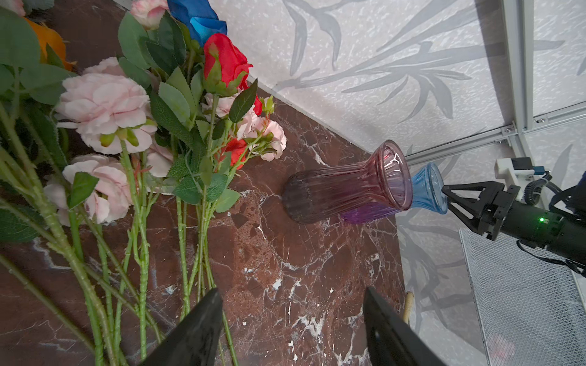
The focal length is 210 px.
Q: Which way would a fan aimed from the orange bloom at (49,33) at the dark pink vase push the air, left or right as seen by the camera? Answer in JSON.
A: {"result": "right"}
Q: Does hugging the left side of the frame give more or less clearance from the orange bloom than hugging the right side? Answer in JSON.
A: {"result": "less"}
Q: Is the gripper's left side, from the camera's view, the side facing the dark pink vase? Answer in JSON.
A: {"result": "no"}
Q: If someone denied that the dark pink vase is nearer the camera than the orange bloom, would they be wrong or right? Answer in JSON.
A: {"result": "right"}
Q: With a depth crop keeping only points farther than some threshold, which of the orange bloom or the dark pink vase could be kept while the other is removed? Answer in JSON.
A: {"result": "the dark pink vase"}
